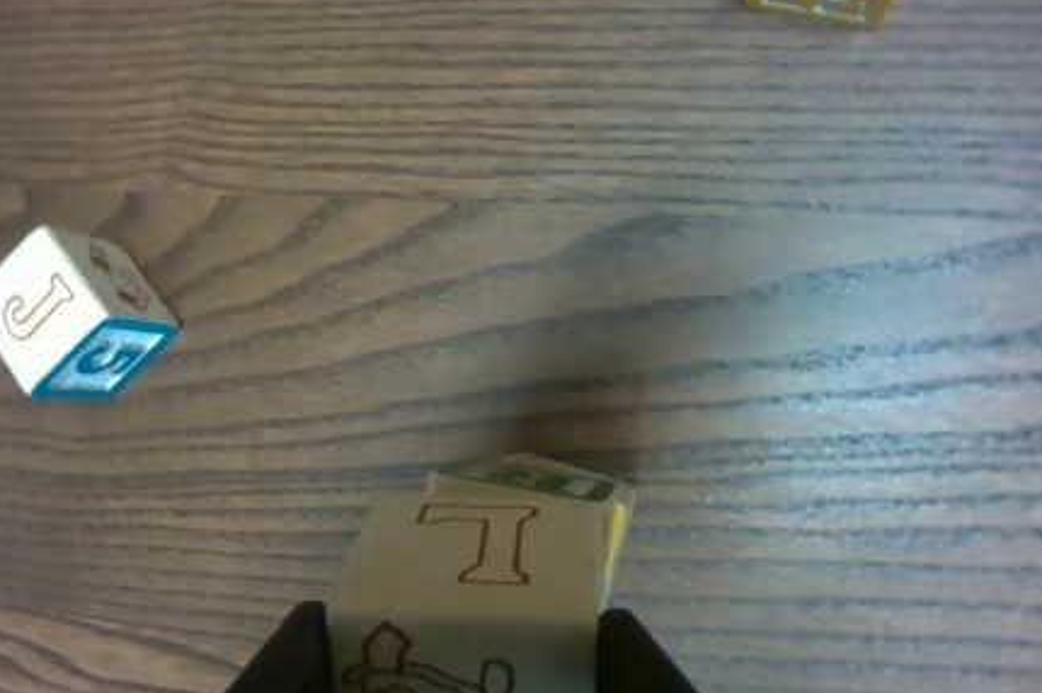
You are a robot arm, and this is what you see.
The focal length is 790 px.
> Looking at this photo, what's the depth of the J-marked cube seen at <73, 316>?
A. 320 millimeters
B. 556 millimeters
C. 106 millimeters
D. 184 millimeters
D
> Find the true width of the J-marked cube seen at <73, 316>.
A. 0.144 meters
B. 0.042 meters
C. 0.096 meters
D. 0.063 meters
B
